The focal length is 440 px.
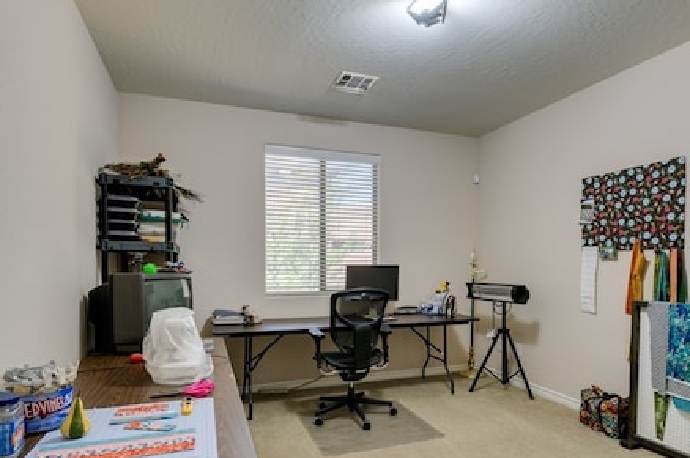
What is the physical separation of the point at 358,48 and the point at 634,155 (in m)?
2.13

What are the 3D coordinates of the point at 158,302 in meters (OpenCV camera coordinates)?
(-1.08, 0.45, 2.72)

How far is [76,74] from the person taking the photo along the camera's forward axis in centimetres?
262

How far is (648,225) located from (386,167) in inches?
101

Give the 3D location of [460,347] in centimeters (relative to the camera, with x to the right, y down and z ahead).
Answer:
(133, 135, 480)

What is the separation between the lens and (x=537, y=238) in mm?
4009

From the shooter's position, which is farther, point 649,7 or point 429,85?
point 429,85

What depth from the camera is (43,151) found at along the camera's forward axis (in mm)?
2021

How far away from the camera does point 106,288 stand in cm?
257

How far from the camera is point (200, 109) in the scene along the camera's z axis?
421cm

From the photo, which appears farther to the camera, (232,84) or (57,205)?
(232,84)

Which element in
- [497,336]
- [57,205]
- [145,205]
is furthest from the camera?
[497,336]

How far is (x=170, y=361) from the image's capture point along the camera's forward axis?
1.87 m

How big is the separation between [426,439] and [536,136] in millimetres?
2912

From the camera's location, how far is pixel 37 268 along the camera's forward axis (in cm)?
192

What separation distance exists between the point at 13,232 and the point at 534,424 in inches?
132

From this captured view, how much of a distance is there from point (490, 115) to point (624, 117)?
4.34ft

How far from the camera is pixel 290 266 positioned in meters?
4.42

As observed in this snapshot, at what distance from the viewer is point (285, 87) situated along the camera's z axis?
3788 mm

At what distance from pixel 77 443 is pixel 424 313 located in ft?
11.6

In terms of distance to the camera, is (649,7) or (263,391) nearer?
(649,7)

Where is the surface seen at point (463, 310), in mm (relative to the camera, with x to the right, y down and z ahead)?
(1370, 940, 4855)

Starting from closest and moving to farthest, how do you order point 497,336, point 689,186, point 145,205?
1. point 689,186
2. point 145,205
3. point 497,336
